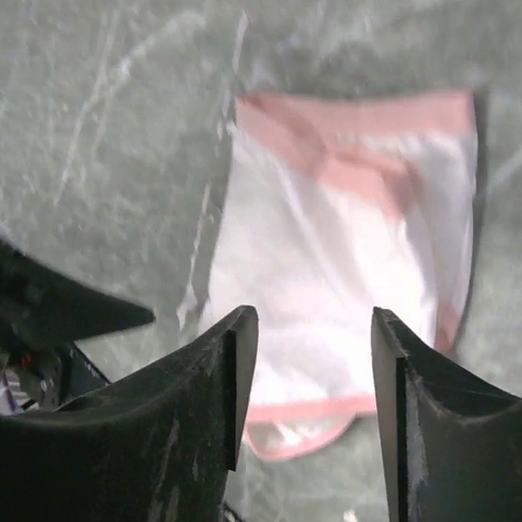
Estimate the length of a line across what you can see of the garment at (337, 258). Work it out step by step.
Actual size ≈ 18.8 cm
Endpoints: (328, 441), (346, 102)
Size in pixels = √((346 - 328)² + (441 - 102)²) = 339 px
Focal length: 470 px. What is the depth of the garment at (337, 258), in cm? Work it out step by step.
Depth = focal length × actual size / size in pixels = 470 × 18.8 / 339 = 26.1 cm
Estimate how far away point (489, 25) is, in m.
0.195
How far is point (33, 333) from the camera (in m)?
0.284
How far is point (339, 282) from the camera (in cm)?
25.6
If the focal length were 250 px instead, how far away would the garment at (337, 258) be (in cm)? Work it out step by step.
Depth = focal length × actual size / size in pixels = 250 × 18.8 / 339 = 13.9 cm
